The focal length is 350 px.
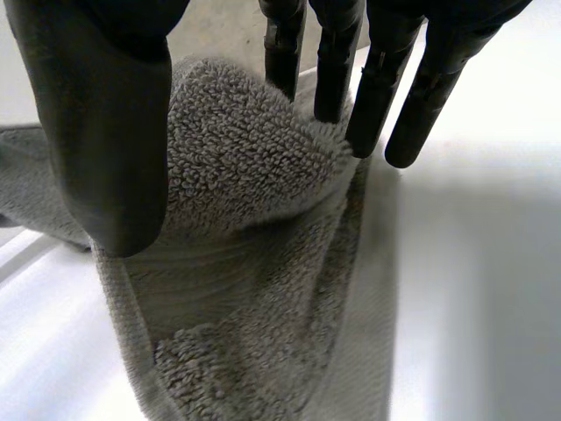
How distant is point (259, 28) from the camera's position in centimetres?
71.2

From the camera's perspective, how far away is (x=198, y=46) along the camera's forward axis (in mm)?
788
